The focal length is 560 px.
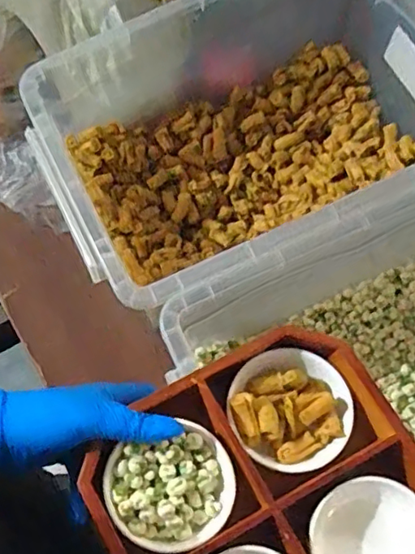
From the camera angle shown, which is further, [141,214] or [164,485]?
[141,214]

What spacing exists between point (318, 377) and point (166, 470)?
130 mm

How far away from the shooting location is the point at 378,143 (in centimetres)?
68.4

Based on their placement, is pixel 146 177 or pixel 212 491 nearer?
pixel 212 491

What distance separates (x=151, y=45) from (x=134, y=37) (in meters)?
0.02

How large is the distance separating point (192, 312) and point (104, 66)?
0.904ft

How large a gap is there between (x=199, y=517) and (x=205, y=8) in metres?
0.49

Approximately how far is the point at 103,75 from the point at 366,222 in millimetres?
302

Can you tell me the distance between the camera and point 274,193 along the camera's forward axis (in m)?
0.67

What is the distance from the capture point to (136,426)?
0.35 m

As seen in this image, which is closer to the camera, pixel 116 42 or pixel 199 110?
pixel 116 42

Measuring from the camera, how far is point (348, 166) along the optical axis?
66.0cm

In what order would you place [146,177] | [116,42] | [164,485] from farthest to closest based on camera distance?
[146,177] > [116,42] > [164,485]

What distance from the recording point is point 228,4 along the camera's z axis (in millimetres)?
619

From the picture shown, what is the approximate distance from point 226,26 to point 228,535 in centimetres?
52.9

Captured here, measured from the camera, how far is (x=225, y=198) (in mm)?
664

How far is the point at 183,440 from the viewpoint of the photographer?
370 millimetres

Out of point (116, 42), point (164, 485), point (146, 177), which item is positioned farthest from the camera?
point (146, 177)

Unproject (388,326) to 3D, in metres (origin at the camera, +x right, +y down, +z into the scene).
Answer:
(0.187, 0.055, 0.606)

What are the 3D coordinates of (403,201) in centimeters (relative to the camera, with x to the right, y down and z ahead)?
(16.2, -5.9, 50.2)

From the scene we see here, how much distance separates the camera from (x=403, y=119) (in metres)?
0.66

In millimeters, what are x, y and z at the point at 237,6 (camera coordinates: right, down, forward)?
(27, -272, 630)

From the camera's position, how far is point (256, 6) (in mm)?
644
